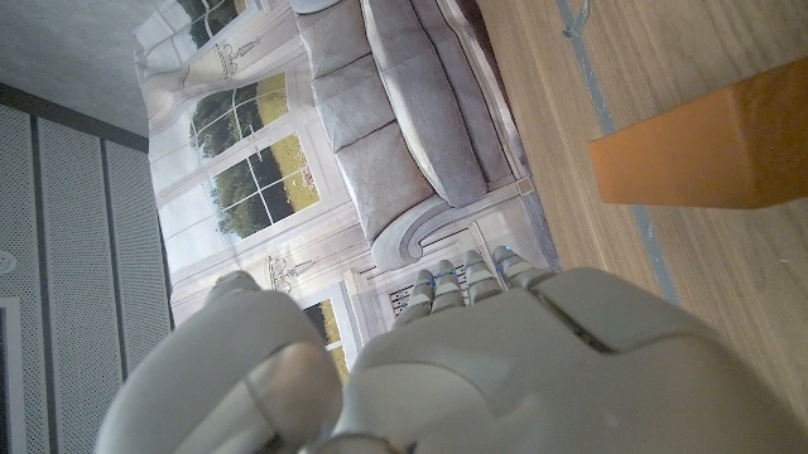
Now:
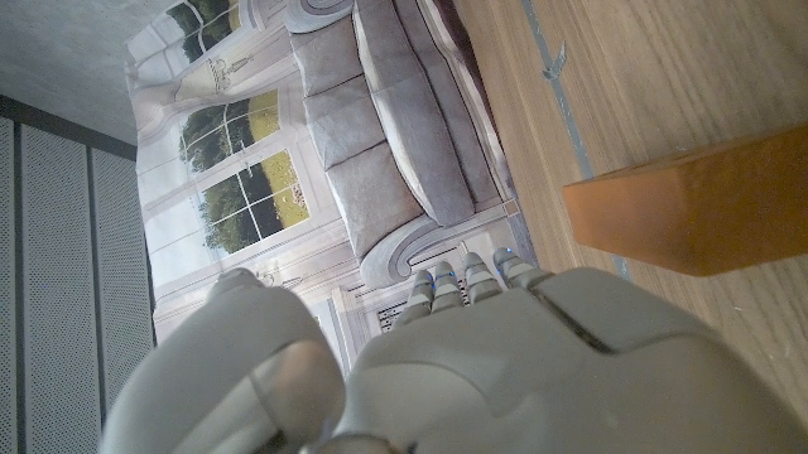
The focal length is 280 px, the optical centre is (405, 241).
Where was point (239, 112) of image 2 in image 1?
[247, 96]
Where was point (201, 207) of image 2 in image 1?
[212, 193]
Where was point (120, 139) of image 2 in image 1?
[132, 131]
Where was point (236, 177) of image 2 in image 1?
[246, 161]
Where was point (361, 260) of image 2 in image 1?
[372, 242]
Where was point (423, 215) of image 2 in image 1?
[434, 195]
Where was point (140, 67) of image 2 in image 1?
[149, 55]
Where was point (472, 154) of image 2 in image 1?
[484, 132]
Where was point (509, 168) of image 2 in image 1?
[523, 144]
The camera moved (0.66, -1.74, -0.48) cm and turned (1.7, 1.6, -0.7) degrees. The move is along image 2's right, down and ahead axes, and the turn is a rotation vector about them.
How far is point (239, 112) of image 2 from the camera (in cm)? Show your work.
Same point in image 1: (247, 96)
Lens distortion: small, but non-square pixels can throw off triangulation
Depth: about 65.1 cm
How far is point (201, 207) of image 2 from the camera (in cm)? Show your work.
Same point in image 1: (212, 193)
Lens distortion: small
With the camera's turn undone = (212, 193) rotated by (-1.7, -1.6, 0.7) degrees = (202, 198)
Parallax in y = 198 - 207 = -9 px, too small to triangulate
Depth: about 64.0 cm
